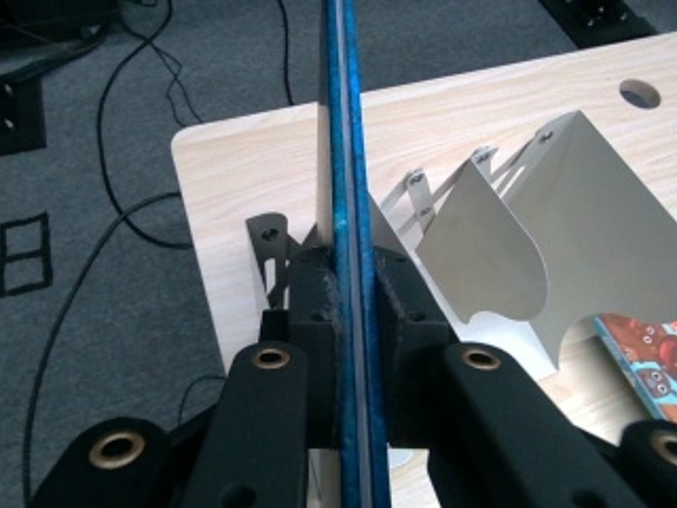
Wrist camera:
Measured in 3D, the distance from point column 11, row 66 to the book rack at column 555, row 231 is 161.0 cm.
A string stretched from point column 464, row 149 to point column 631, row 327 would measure 23.2 cm.
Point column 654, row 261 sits 28.5 cm from the camera.
